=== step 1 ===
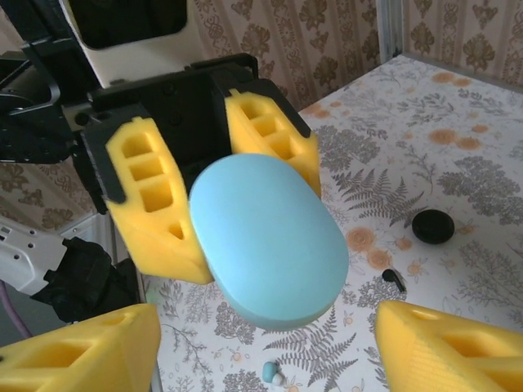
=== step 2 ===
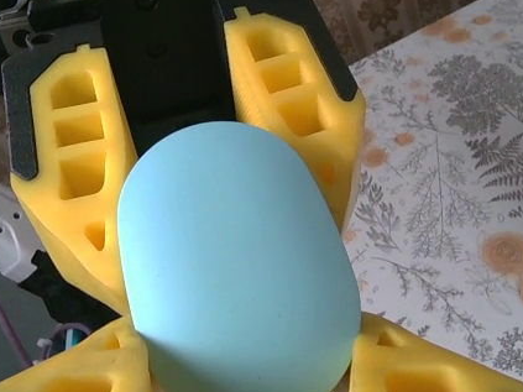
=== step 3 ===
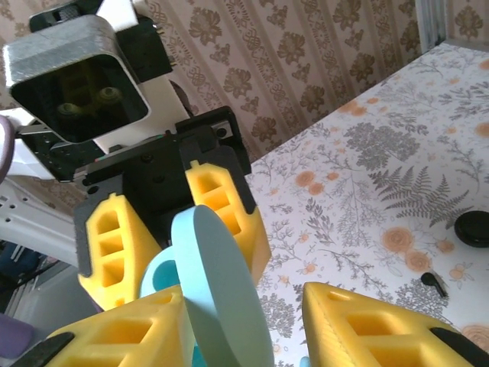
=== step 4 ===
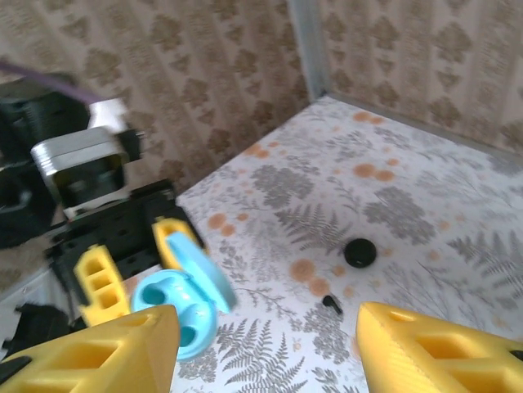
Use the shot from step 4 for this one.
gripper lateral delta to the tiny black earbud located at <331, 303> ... Right: 96 mm
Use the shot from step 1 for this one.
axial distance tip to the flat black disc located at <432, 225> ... 279 mm
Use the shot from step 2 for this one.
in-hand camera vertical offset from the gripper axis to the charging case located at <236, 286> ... Up: 19 mm
